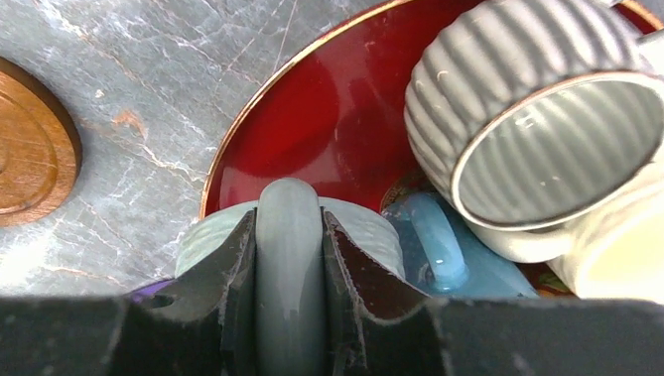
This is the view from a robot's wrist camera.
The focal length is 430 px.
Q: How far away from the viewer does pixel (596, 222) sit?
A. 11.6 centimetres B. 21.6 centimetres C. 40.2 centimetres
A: B
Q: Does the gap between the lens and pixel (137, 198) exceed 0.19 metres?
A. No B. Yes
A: B
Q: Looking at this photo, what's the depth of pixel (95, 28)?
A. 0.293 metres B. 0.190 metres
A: B
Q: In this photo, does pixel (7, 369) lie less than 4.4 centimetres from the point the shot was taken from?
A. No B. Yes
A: B
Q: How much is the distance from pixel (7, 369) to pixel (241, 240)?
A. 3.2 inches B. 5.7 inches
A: A
